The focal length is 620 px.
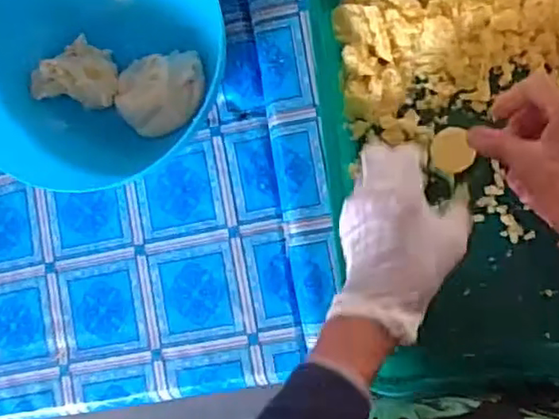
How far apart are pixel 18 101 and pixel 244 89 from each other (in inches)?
8.41

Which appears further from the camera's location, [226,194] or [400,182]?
[226,194]

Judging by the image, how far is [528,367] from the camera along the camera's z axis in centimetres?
49.3

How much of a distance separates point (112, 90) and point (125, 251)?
157mm

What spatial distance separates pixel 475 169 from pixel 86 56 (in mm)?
379

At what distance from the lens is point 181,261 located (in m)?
0.596

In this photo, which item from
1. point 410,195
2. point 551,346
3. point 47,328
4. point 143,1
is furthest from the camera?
point 47,328

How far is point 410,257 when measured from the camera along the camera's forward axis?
0.431 m

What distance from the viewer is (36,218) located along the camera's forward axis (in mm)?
630

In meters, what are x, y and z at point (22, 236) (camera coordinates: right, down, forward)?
(-0.258, 0.027, 0.631)

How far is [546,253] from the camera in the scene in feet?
1.664

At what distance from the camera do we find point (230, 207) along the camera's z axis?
1.943ft

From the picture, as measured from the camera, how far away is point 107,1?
0.564 m

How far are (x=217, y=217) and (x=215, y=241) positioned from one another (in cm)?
2.3

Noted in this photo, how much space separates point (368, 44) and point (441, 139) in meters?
0.102

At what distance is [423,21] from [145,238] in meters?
0.327

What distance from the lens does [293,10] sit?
1.829ft

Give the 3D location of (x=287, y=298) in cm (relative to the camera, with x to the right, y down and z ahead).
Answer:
(0.8, 8.2, 58.3)

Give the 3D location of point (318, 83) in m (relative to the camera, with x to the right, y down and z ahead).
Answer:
(0.033, -0.105, 0.515)

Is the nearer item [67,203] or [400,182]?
[400,182]

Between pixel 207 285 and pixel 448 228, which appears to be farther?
pixel 207 285

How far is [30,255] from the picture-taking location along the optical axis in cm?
62.4

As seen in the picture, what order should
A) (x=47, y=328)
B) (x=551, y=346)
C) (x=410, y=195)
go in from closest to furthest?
1. (x=410, y=195)
2. (x=551, y=346)
3. (x=47, y=328)
